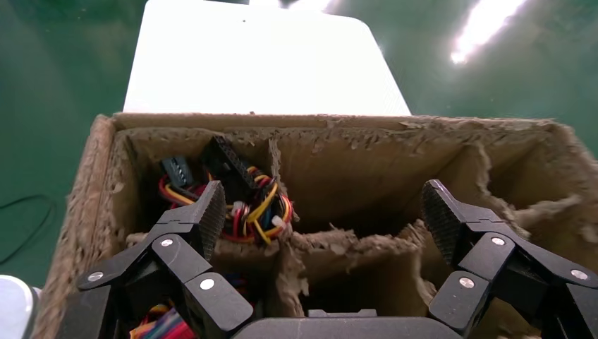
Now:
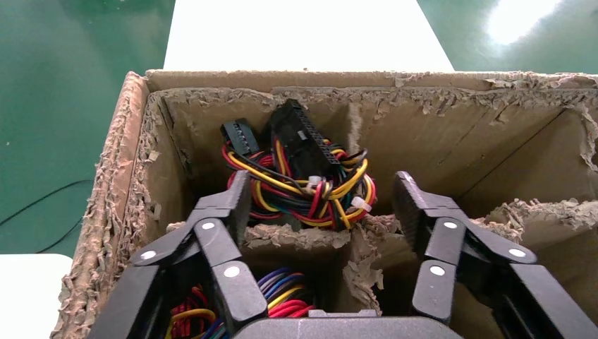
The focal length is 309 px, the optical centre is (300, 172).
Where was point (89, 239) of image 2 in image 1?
[63, 260]
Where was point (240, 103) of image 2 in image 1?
[196, 140]
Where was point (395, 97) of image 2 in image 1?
[328, 135]
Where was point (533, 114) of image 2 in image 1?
[442, 148]
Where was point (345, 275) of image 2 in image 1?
[277, 284]
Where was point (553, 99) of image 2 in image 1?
[455, 137]
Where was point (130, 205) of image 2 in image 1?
[97, 231]
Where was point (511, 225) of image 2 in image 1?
[412, 240]
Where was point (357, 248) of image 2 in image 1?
[286, 262]
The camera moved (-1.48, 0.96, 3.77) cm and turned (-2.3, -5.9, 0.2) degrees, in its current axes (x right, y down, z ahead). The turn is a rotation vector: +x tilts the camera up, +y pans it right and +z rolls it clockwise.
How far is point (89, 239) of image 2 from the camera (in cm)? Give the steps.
Match in image 1: (63, 260)
Lens distortion: small
Corrected for the turn = (63, 260) rotated by (2.3, 5.9, -0.2) degrees = (112, 242)
Shift in x = 112 − 89 = 23 px
Pixels from centre = 112 − 300 = -188 px
Depth = (focal length × move right − pixels from centre × move ahead) ÷ shift = (309 × (-1.48) − (-188) × 3.77) ÷ 23 = (-457.32 − (-708.76)) ÷ 23 = 251.44 ÷ 23 = 10.9 cm
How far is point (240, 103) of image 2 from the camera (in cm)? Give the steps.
Match in image 1: (196, 140)
Lens distortion: small
Corrected for the turn = (196, 140) rotated by (2.3, 5.9, -0.2) degrees = (230, 129)
Shift in y = 129 − 103 = 26 px
Pixels from centre = 129 − 172 = -43 px
Depth = (focal length × move down − pixels from centre × move ahead) ÷ shift = (309 × 0.96 − (-43) × 3.77) ÷ 26 = (296.64 − (-162.11)) ÷ 26 = 458.75 ÷ 26 = 17.6 cm
